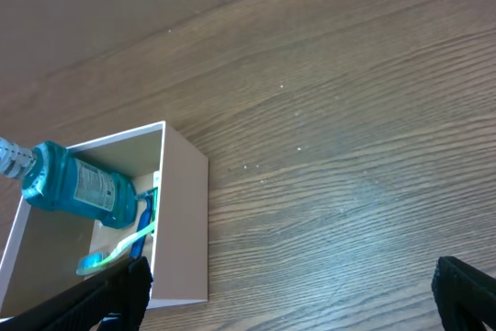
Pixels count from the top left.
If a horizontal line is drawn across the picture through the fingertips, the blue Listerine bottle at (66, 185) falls above it.
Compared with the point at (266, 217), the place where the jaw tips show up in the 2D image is lower.
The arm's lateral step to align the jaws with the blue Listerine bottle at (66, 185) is 24.4 centimeters left.
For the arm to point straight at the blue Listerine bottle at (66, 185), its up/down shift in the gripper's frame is 8.4 centimeters down.
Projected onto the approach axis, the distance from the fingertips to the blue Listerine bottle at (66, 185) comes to 21.1 centimeters.
